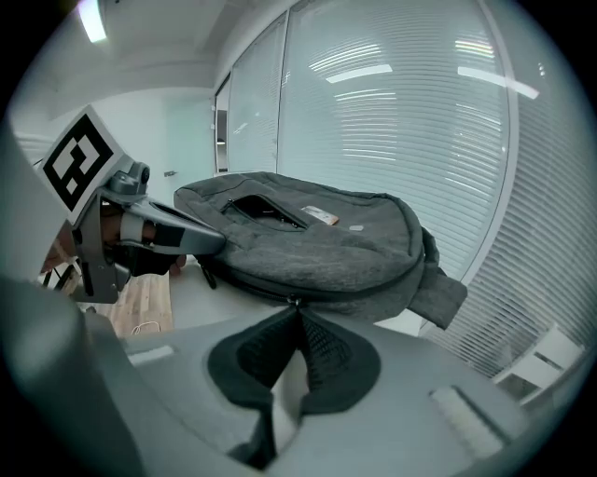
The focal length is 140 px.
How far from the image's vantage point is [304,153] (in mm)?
715

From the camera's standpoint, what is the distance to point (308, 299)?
0.12m

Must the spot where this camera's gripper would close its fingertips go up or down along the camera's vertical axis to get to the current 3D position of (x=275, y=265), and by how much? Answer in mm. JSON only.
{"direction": "up", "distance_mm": 30}

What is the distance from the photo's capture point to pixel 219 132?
199.1cm

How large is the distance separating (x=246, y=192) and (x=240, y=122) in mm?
1491

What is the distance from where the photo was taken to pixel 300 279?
9.9 centimetres

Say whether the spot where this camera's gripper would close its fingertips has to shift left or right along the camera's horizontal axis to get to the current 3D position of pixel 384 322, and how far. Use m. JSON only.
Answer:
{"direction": "right", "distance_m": 0.086}

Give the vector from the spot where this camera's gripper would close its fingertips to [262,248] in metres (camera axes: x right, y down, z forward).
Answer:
(-0.034, -0.042, 0.047)

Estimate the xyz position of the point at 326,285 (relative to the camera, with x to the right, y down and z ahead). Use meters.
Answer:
(0.018, 0.033, 0.094)

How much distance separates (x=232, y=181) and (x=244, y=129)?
1278mm

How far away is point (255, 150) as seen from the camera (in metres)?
1.06

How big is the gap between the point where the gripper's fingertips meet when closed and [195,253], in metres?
0.11

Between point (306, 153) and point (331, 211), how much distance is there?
58.8 centimetres

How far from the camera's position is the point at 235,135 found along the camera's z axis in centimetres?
130.3

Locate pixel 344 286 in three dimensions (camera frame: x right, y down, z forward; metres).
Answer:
(0.031, 0.033, 0.091)

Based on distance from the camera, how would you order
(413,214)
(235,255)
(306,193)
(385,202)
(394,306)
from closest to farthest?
(394,306) → (235,255) → (413,214) → (385,202) → (306,193)

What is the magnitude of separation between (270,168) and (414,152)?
2.886 feet

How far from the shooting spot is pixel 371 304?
0.10 m

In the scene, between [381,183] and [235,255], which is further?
[381,183]

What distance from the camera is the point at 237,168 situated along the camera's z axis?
1436 millimetres

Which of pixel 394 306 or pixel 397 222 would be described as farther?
pixel 397 222

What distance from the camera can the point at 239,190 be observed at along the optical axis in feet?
0.96

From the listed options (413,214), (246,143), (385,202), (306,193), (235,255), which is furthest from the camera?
(246,143)

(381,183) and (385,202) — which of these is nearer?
(385,202)

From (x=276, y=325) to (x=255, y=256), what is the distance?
7.1 cm

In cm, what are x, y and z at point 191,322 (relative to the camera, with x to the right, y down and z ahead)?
(-10.1, 8.0, 10.1)

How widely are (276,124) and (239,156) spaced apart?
2.485ft
